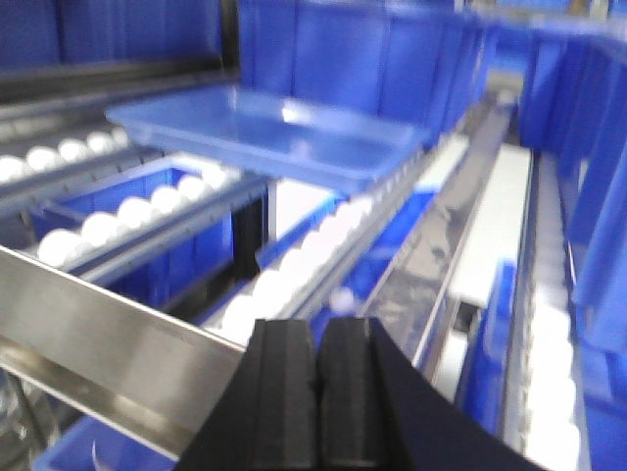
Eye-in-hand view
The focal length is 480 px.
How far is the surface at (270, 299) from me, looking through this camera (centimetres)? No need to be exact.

31 cm

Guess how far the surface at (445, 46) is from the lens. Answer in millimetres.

598 mm

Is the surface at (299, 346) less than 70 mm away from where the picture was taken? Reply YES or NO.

NO

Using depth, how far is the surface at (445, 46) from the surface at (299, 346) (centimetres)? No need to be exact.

58 cm

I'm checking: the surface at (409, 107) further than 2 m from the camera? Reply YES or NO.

NO

